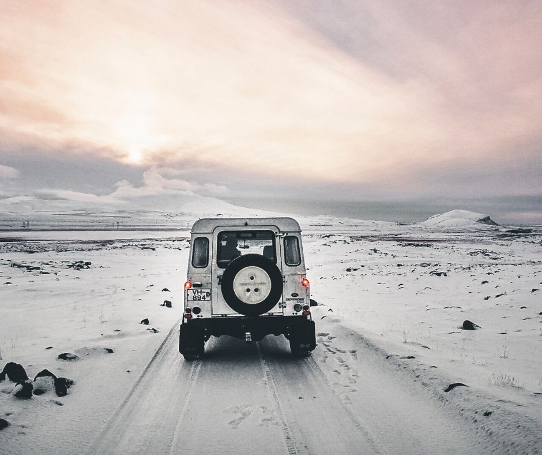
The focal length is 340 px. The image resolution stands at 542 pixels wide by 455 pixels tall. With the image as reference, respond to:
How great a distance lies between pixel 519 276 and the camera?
16.9 metres

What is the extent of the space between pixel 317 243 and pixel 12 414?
41.7 metres

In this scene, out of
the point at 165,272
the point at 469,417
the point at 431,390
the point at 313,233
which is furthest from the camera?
the point at 313,233

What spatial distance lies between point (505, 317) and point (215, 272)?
898 centimetres

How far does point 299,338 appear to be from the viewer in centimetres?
668

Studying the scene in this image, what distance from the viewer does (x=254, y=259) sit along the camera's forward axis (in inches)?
245

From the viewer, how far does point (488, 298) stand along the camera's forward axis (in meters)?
12.9

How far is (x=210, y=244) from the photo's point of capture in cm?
691

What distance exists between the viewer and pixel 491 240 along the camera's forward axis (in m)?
60.6

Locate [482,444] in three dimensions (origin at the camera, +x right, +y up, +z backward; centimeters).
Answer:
(249, -256, -398)

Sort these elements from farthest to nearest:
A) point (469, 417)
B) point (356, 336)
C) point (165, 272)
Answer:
1. point (165, 272)
2. point (356, 336)
3. point (469, 417)

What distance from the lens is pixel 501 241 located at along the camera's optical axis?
56.8 metres

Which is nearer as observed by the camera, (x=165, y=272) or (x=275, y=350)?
(x=275, y=350)

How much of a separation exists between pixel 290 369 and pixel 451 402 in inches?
106

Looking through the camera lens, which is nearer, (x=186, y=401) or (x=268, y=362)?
(x=186, y=401)

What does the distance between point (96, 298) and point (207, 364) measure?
8.49m

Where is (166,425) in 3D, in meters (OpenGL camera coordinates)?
(-1.36, -2.57, -4.39)

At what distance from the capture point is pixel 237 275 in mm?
6258

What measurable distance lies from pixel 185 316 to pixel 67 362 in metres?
2.46

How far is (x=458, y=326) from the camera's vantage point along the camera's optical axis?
30.8ft

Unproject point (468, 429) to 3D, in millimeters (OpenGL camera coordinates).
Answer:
(2520, -2571, -4301)

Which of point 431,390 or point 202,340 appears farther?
point 202,340

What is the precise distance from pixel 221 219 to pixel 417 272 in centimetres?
1688
